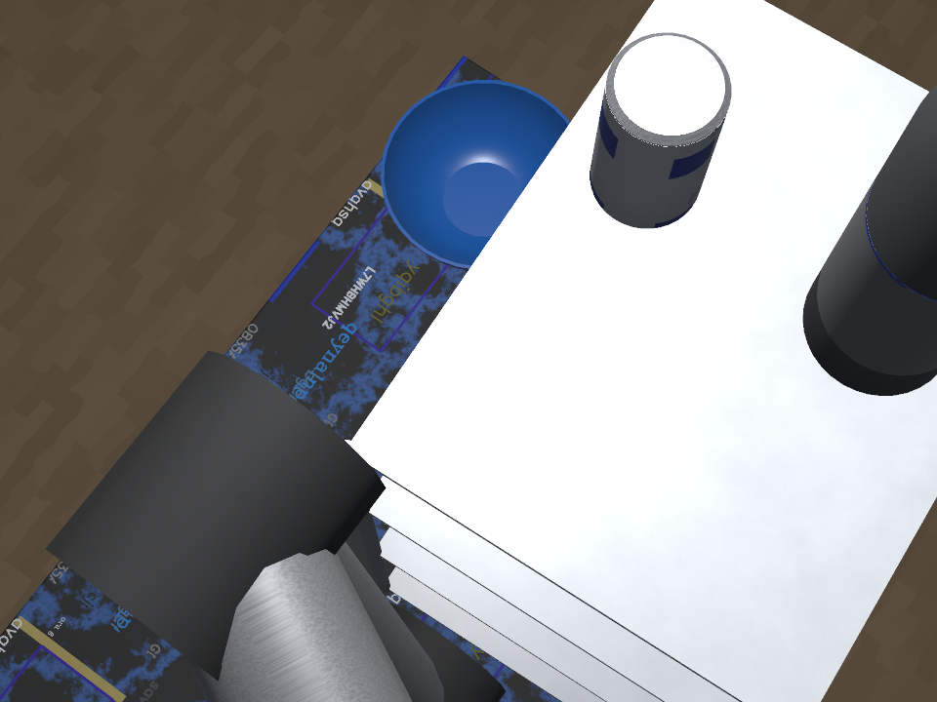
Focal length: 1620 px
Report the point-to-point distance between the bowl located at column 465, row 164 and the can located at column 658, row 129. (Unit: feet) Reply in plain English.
Between the bowl located at column 465, row 164 and the can located at column 658, row 129, the distance is 2 ft.
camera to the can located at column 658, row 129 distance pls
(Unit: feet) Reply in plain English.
From the lens, the can located at column 658, row 129 is about 3 ft away.
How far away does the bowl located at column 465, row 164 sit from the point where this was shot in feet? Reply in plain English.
The distance from the camera to the bowl located at column 465, row 164 is 5 ft.
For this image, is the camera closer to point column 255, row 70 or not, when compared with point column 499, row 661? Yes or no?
no
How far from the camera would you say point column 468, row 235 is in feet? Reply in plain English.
In this image, the depth of point column 468, row 235 is roughly 5 ft.
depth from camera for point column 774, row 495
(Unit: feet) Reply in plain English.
The camera sees point column 774, row 495 at a depth of 3 ft.
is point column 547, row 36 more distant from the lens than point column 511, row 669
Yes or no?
yes
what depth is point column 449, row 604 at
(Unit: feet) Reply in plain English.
The distance from the camera to point column 449, row 604 is 4 ft.
